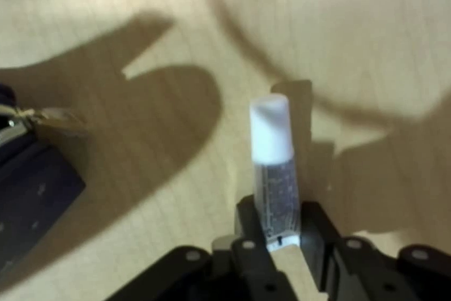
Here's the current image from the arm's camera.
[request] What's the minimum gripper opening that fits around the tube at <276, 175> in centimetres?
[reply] 1.6
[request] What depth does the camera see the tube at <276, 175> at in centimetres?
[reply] 15.2
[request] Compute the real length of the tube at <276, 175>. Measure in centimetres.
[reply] 6.2
